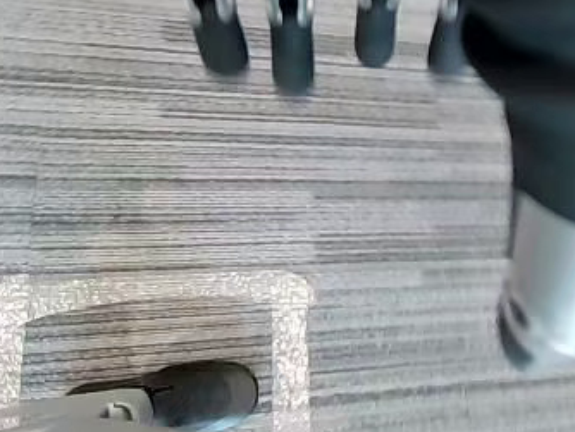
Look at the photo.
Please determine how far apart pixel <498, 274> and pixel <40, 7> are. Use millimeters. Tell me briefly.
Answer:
As the crow flies, pixel <498, 274> to pixel <40, 7> is 633 mm.
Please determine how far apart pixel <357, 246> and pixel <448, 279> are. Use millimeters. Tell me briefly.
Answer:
As the crow flies, pixel <357, 246> to pixel <448, 279> is 125 mm.
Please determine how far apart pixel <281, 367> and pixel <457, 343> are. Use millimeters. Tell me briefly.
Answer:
As the crow flies, pixel <281, 367> to pixel <457, 343> is 215 mm.
